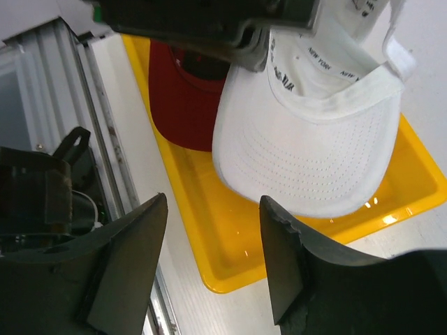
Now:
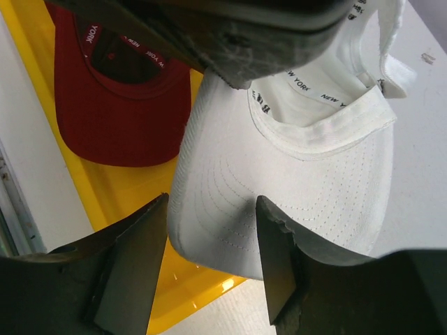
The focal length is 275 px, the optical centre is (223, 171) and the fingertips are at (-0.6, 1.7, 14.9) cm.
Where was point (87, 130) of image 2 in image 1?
[174, 118]
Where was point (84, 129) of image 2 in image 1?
[172, 118]
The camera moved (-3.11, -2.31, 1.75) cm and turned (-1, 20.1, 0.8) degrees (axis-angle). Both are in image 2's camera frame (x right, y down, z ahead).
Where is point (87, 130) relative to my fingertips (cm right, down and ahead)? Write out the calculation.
Match in image 1: (174, 118)
Lens distortion: small
Without the rotation = (174, 118) rotated by (1, -20.1, -0.8) degrees = (62, 107)
Disparity in x = 62 − 87 = -25 px
Pixels from centre = 62 − 223 = -161 px
Depth = (focal length × move right − pixels from centre × move ahead) / disparity = (275 × (-3.11) − (-161) × 1.75) / (-25) = (-855.25 − (-281.75)) / (-25) = -573.5 / (-25) = 22.9 cm
Right of the camera ≈ -11.5 cm
Down from the camera ≈ -3.5 cm
From the fingertips = (right, down, depth) − fingertips = (-11.5, -3.5, 22.9) − (-0.6, 1.7, 14.9) = (-10.9, -5.2, 8.0) cm
Between the fingers? no
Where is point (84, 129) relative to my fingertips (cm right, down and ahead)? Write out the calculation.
Match in image 1: (172, 118)
Lens distortion: small
Without the rotation = (172, 118) rotated by (1, -20.1, -0.8) degrees = (59, 107)
Disparity in x = 59 − 84 = -25 px
Pixels from centre = 59 − 223 = -164 px
Depth = (focal length × move right − pixels from centre × move ahead) / disparity = (275 × (-3.11) − (-164) × 1.75) / (-25) = (-855.25 − (-287)) / (-25) = -568.25 / (-25) = 22.7 cm
Right of the camera = (x − centre x) × depth / focal length = (84 − 223) × 22.7 / 275 = -11.5 cm
Down from the camera = (y − centre y) × depth / focal length = (129 − 171) × 22.7 / 275 = -3.5 cm
From the fingertips = (right, down, depth) − fingertips = (-11.5, -3.5, 22.7) − (-0.6, 1.7, 14.9) = (-10.9, -5.2, 7.8) cm
Between the fingers? no
